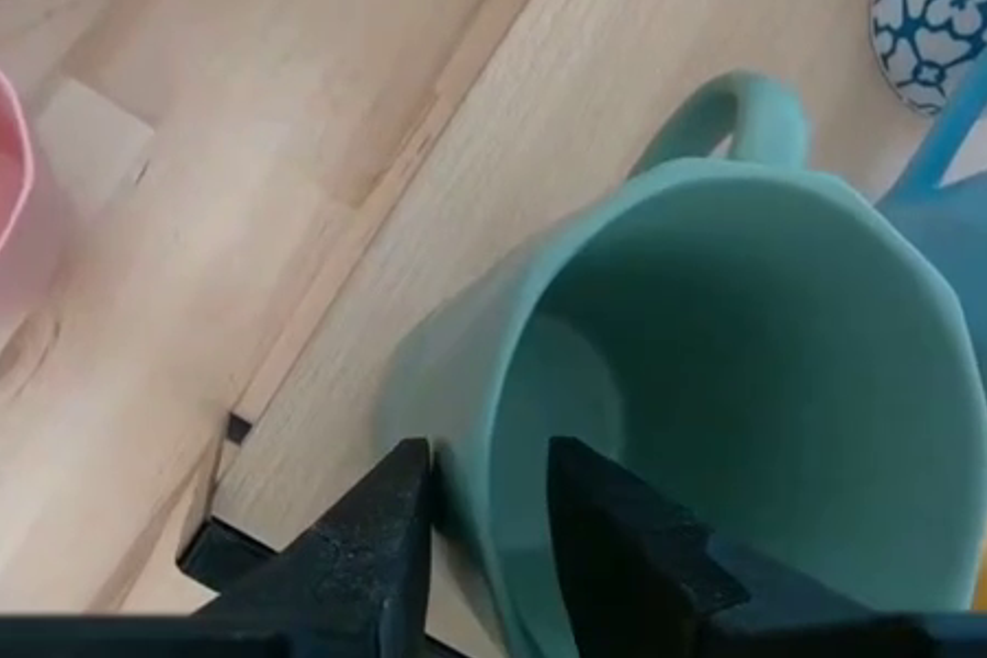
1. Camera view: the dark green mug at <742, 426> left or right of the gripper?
Right.
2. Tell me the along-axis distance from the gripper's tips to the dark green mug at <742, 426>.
Approximately 3.1 cm.
